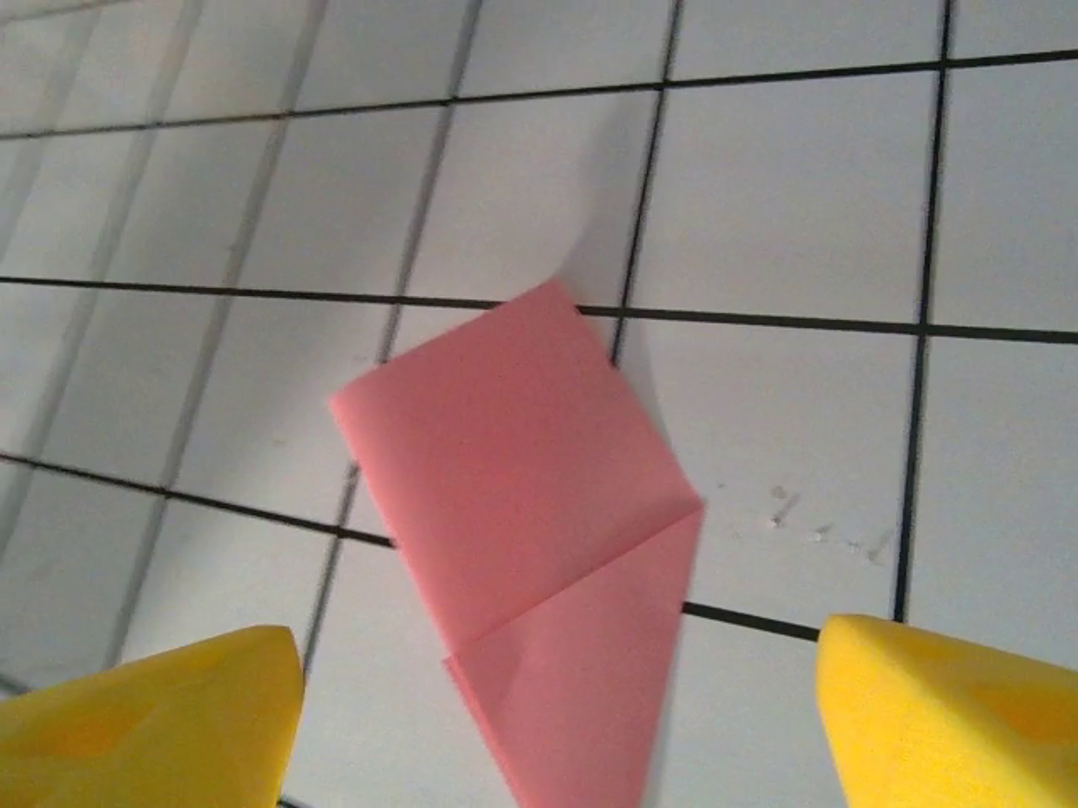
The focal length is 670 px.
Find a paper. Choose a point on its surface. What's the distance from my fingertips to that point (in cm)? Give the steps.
Where the fingertips would meet: pixel (553, 656), depth ~ 9.3 cm
Paper: pixel (536, 504), depth ~ 23.2 cm
Forward = object depth - fingertip depth = 23.2 - 9.3 = 13.9 cm
Right of the fingertips ~ -0.3 cm
Down from the fingertips ~ -0.2 cm
Straight-line distance = sqrt(forward**2 + right**2 + down**2) = sqrt(13.9**2 + (-0.3)**2 + (-0.2)**2) = 13.9 cm
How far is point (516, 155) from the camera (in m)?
0.285
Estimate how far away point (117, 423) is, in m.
0.327
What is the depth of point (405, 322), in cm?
28.3
